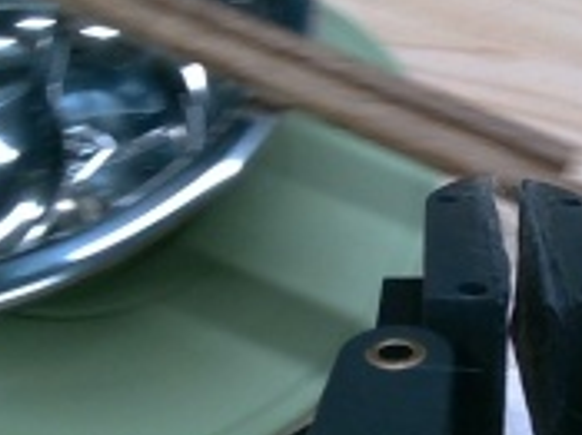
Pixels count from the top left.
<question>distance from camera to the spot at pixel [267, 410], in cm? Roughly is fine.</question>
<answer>15</answer>
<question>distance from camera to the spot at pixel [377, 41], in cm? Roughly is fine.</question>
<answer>21</answer>
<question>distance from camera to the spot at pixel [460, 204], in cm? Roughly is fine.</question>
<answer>9</answer>
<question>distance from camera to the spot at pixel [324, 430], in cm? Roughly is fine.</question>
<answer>6</answer>
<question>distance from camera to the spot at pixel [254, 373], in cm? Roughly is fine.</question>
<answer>15</answer>
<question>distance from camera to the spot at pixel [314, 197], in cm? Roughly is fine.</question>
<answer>17</answer>
